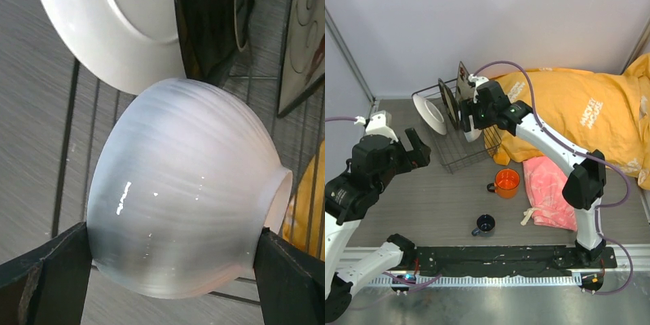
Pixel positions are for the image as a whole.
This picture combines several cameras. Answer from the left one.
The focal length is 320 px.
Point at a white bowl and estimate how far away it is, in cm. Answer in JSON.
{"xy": [178, 200], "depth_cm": 12.0}
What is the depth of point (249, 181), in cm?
13.0
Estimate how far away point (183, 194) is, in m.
0.120
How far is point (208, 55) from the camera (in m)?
0.225
